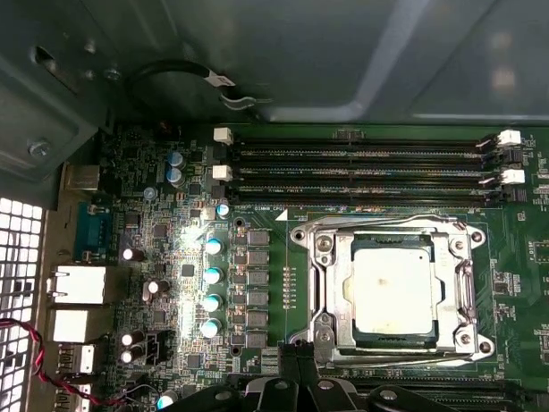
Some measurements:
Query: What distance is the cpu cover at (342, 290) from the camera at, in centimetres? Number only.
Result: 17.9
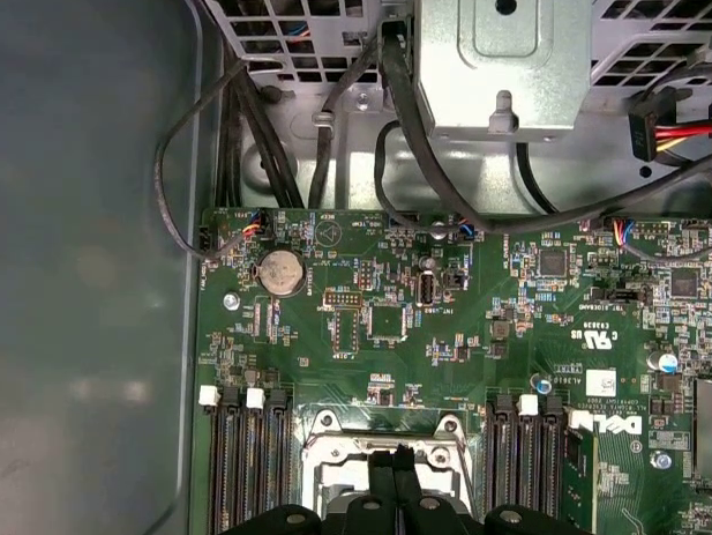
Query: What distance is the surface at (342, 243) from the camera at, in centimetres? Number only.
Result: 21.2
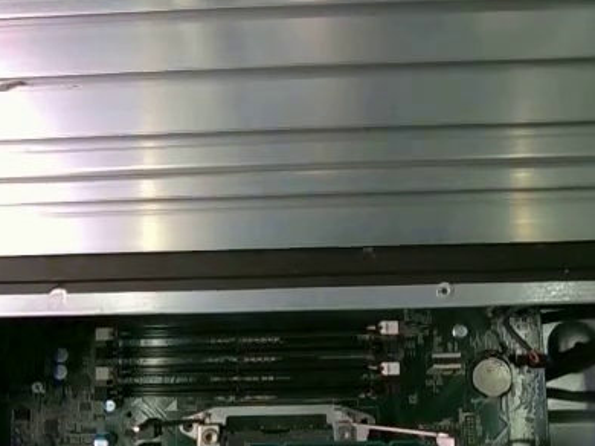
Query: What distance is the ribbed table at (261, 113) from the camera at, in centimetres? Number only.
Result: 37.6
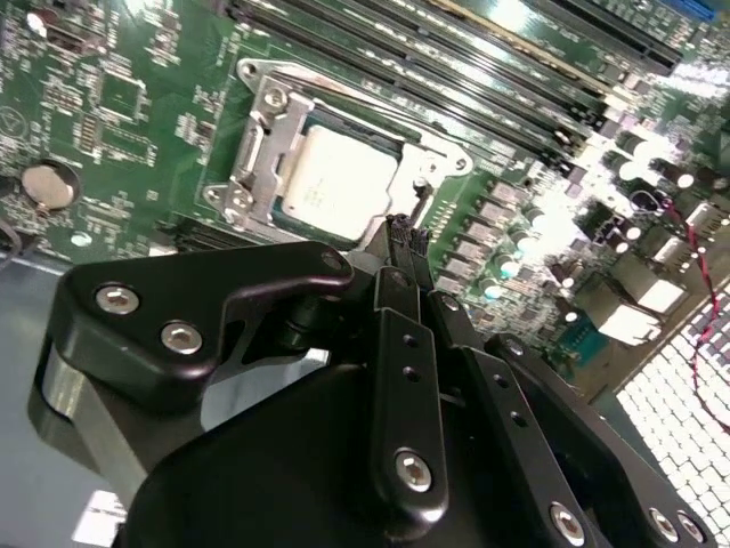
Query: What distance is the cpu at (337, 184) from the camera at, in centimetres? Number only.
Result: 19.1
